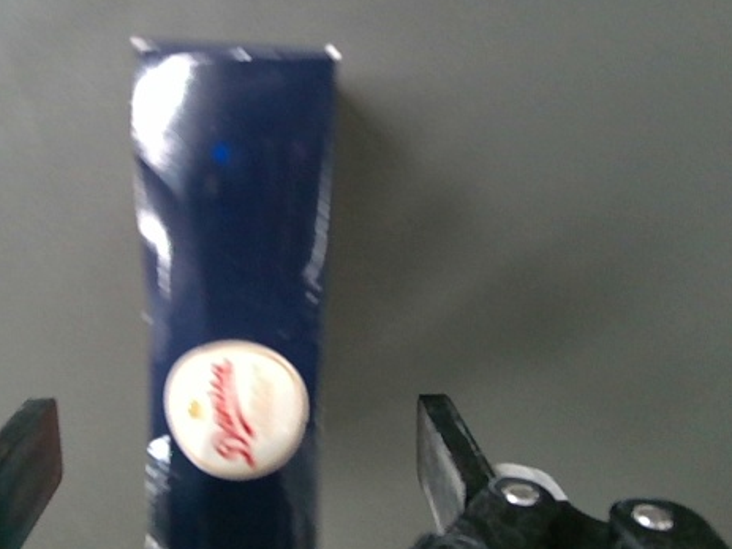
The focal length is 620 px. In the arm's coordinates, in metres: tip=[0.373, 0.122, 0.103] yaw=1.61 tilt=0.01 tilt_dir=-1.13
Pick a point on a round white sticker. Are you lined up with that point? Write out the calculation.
Round white sticker: pixel (234, 407)
Where the gripper would land: (232, 396)
Error right in the image ≈ 0.002 m
Error up in the image ≈ 0.006 m
Image right, in the arm's axes = (cos(yaw), sin(yaw)) = (cos(1.61), sin(1.61)) = (-0.039, 0.999)
Image up, in the arm's axes = (-sin(yaw), cos(yaw)) = (-0.999, -0.039)
Move = error right × image right + error up × image up = 0.002 × (-0.039, 0.999) + 0.006 × (-0.999, -0.039) = (-0.006, 0.002) m
Goal = tip + move = (0.373, 0.122) + (-0.006, 0.002) = (0.367, 0.124) m
Length of the move = √((-0.006)² + 0.002²) = 0.006 m
Lined up (within 0.02 m)? 0.006 < 0.02, so yes
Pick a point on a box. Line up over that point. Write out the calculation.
Box: pixel (234, 285)
Where the gripper would land: (232, 396)
Error right in the image ≈ 0.002 m
Error up in the image ≈ 0.034 m
Image right, in the arm's axes = (cos(yaw), sin(yaw)) = (cos(1.61), sin(1.61)) = (-0.039, 0.999)
Image up, in the arm's axes = (-sin(yaw), cos(yaw)) = (-0.999, -0.039)
Move = error right × image right + error up × image up = 0.002 × (-0.039, 0.999) + 0.034 × (-0.999, -0.039) = (-0.034, 0.001) m
Goal = tip + move = (0.373, 0.122) + (-0.034, 0.001) = (0.339, 0.123) m
Length of the move = √((-0.034)² + 0.001²) = 0.034 m
Already lined up (within 0.02 m)? 0.034 ≥ 0.02, so no
